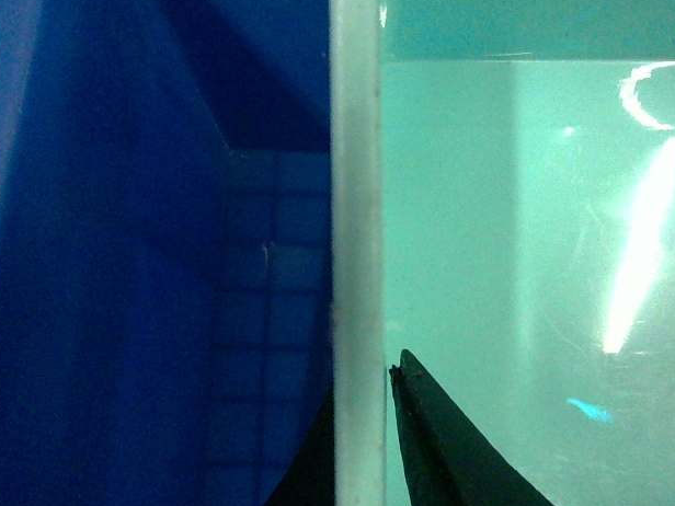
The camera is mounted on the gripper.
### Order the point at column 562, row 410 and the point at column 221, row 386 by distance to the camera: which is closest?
the point at column 562, row 410

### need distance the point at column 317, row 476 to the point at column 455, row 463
2.1 centimeters

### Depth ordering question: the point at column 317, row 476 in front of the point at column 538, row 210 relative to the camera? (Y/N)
Y

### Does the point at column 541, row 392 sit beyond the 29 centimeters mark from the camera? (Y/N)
N

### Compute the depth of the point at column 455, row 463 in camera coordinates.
6.8 centimeters

